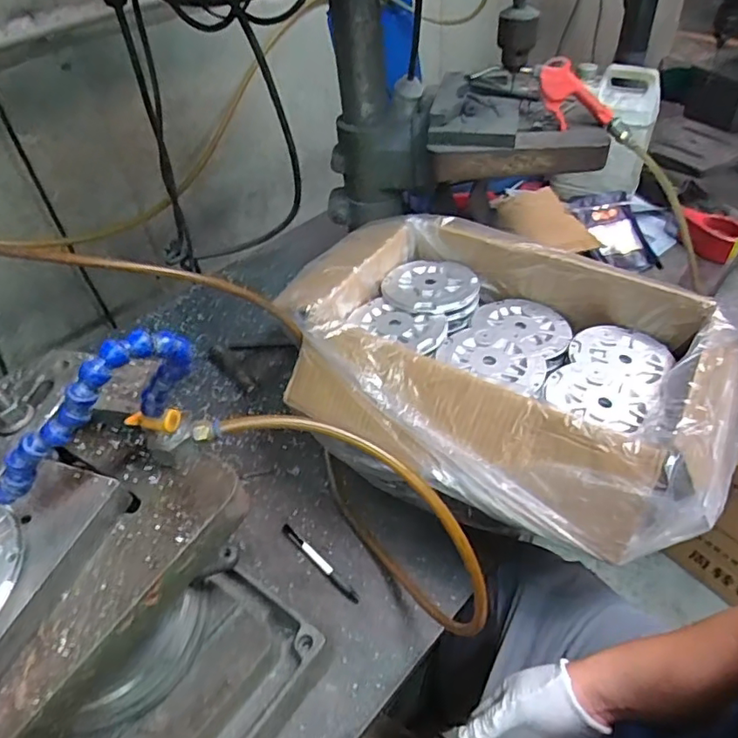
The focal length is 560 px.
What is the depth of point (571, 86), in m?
0.790
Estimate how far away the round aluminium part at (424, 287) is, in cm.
81.2
